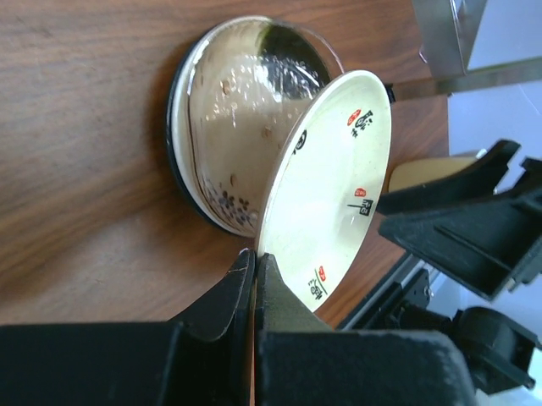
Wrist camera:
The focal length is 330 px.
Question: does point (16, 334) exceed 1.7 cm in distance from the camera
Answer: Yes.

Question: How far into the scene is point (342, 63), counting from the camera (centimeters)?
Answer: 32 cm.

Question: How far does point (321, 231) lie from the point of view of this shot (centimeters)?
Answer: 23 cm.

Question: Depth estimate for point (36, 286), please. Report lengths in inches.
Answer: 7 in.

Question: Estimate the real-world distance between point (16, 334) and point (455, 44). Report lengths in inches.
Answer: 14 in.

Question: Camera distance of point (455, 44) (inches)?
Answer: 12 in.

